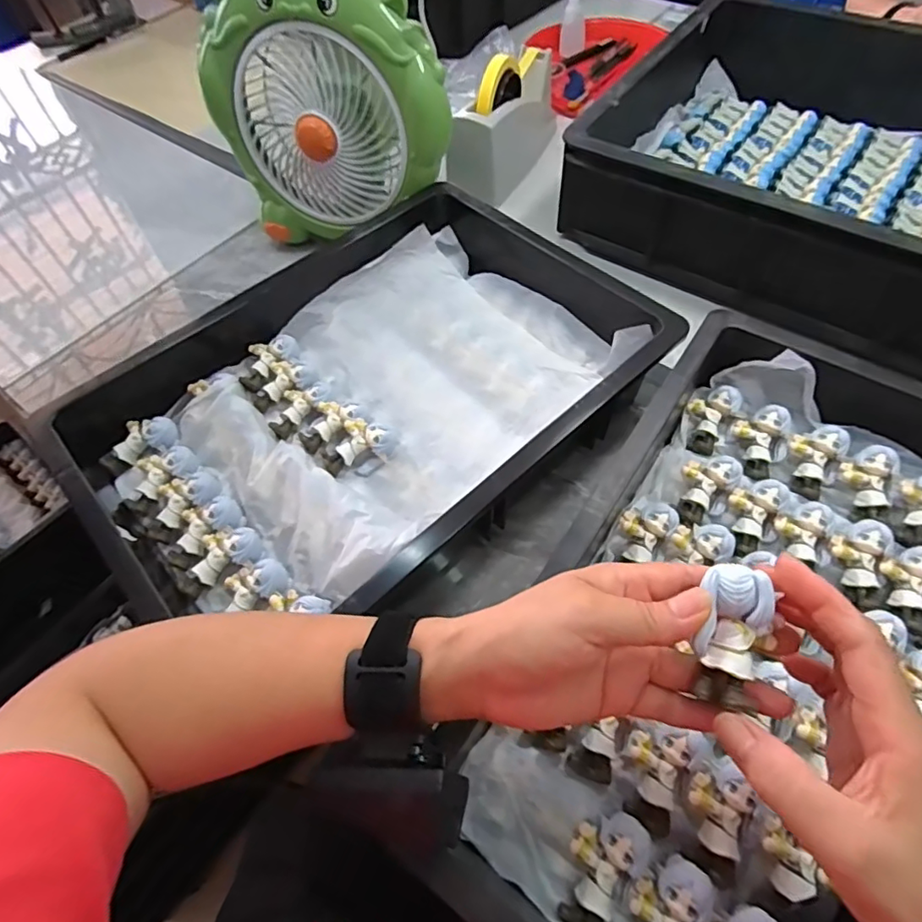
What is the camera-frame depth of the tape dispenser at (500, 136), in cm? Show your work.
Opposite edges: (548, 52), (458, 188)
True size parallel to the image plane ≈ 21.1 cm
Size in the image = √((548 − 458)² + (188 − 52)²) = 163 px
Focal length ≈ 550 px
Distance = focal length × true size / size in the image = 550 × 21.1 / 163 = 71.2 cm
